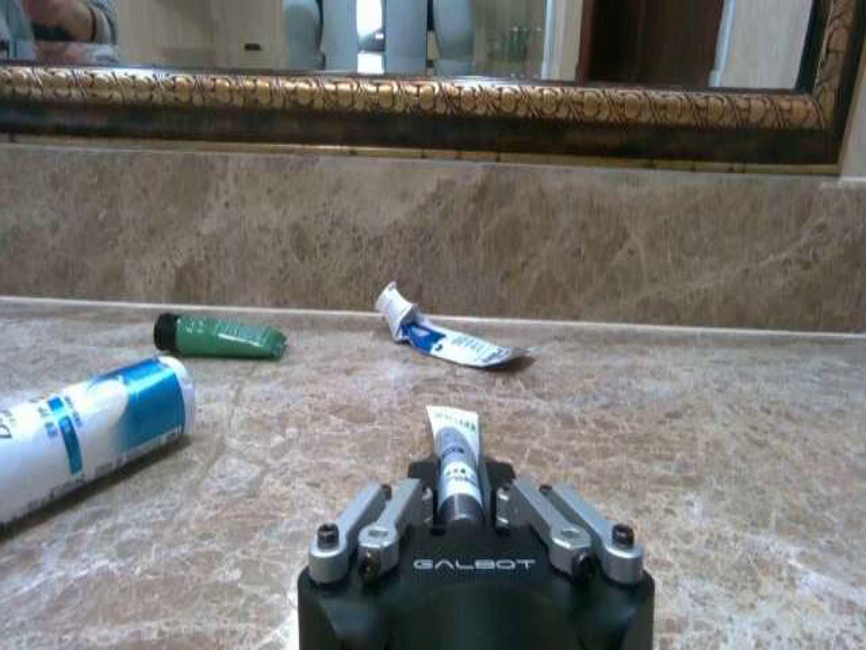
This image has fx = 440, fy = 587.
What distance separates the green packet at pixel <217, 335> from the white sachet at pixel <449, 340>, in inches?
around 7.6 inches

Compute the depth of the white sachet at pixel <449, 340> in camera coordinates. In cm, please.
around 39.4 centimeters

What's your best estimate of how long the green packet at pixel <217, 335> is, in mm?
around 102 millimeters

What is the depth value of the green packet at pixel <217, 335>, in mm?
around 353 millimeters

